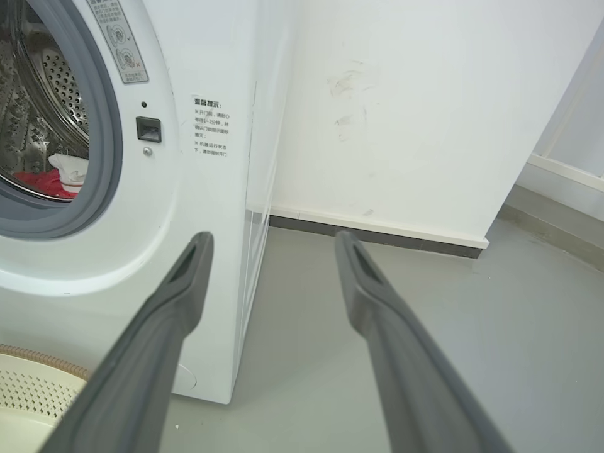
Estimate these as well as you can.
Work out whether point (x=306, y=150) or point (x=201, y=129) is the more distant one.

Point (x=306, y=150) is farther.

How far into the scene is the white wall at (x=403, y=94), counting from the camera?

The camera is 792 millimetres from the white wall at (x=403, y=94).

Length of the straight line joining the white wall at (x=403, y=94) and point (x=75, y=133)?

About 807 millimetres.

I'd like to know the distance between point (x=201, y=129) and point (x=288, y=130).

It comes to 613 millimetres.

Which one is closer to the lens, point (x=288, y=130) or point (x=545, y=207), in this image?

Looks like point (x=288, y=130).

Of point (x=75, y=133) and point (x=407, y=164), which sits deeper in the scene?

Point (x=407, y=164) sits farther back.

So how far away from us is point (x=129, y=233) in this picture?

Roughly 349 millimetres.

